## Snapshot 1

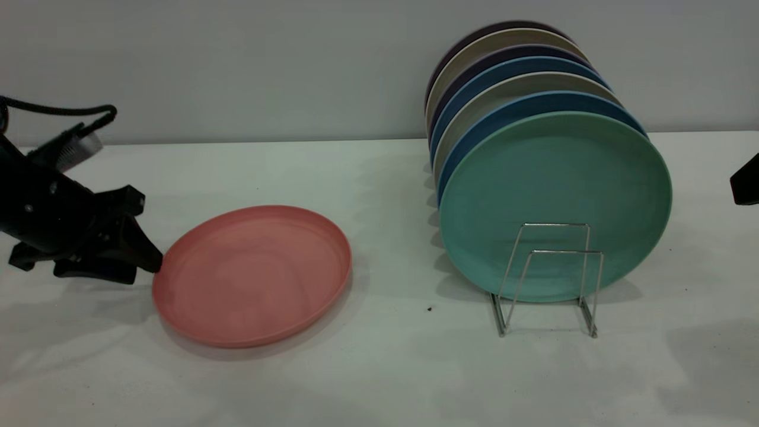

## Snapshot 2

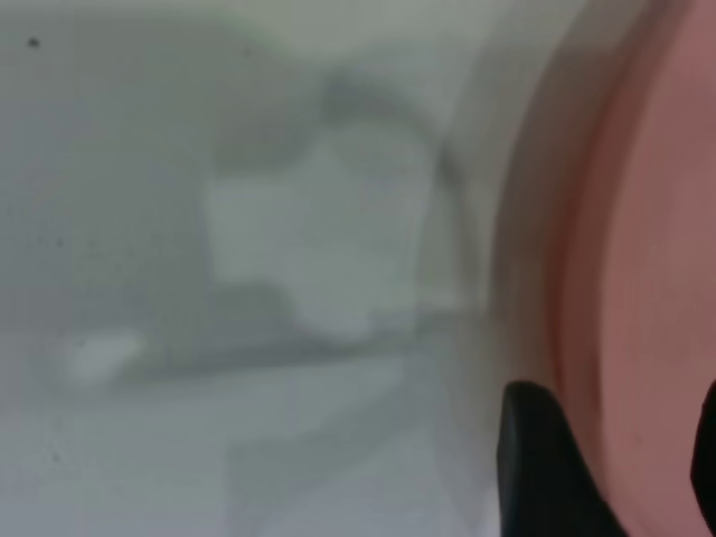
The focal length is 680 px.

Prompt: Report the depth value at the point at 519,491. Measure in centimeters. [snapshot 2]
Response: 9.1

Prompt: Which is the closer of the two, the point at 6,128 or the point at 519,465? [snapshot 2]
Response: point at 519,465

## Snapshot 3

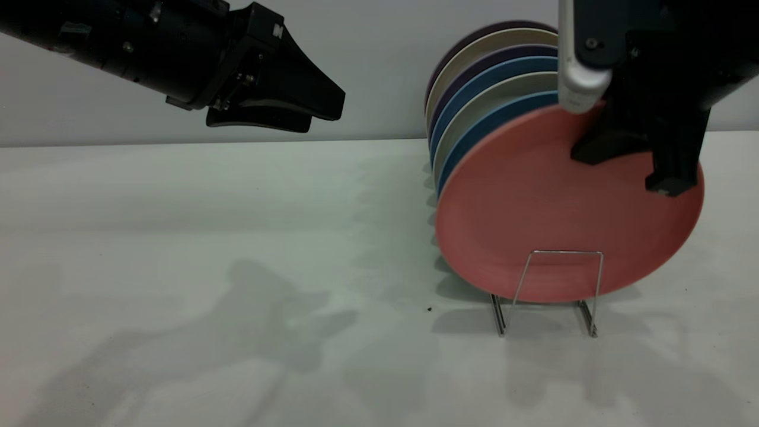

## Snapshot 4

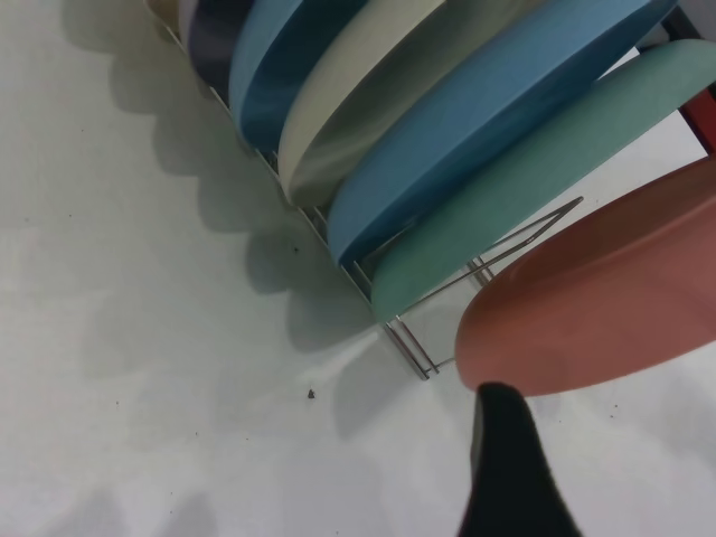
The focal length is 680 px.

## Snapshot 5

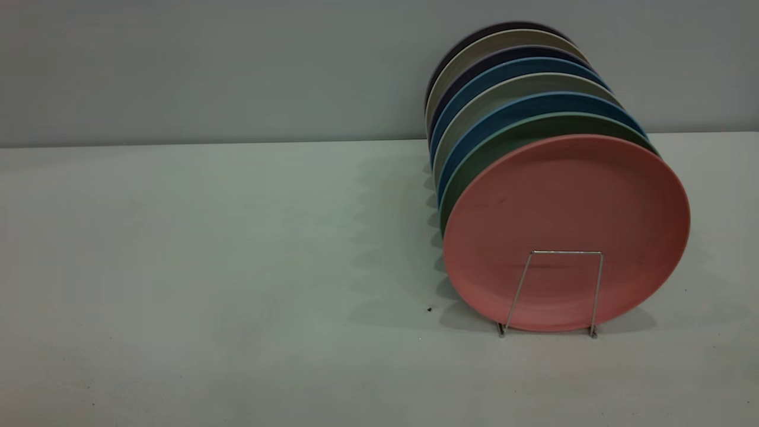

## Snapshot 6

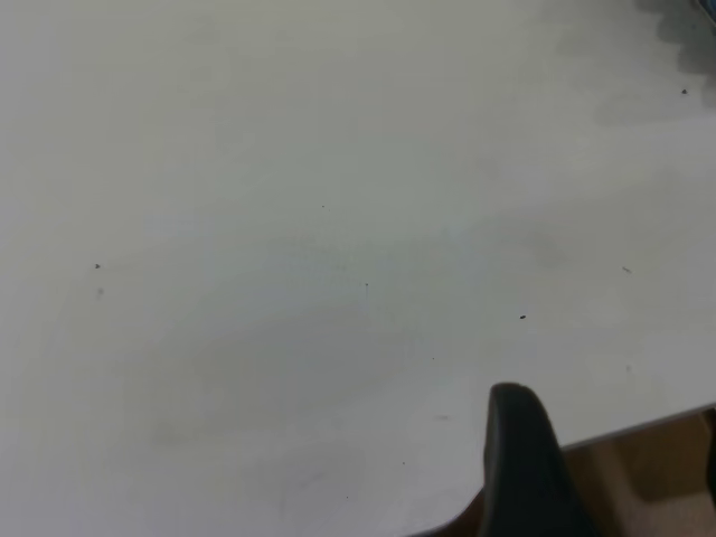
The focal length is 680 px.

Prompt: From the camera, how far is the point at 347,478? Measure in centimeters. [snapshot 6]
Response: 40.2

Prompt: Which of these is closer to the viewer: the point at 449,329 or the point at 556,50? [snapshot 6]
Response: point at 449,329

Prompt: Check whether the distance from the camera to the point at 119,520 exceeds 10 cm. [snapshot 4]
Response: Yes.

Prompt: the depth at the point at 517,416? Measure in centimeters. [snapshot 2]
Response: 11.1

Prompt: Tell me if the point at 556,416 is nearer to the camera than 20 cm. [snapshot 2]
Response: Yes.

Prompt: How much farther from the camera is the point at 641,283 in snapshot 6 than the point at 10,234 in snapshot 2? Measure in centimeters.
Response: 33.8

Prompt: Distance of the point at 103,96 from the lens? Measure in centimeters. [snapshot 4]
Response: 34.4

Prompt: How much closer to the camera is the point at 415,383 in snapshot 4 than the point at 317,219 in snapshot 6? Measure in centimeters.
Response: 8.1

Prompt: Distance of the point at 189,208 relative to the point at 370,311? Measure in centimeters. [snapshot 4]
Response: 11.4

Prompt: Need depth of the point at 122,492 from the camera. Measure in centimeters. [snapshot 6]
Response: 39.2

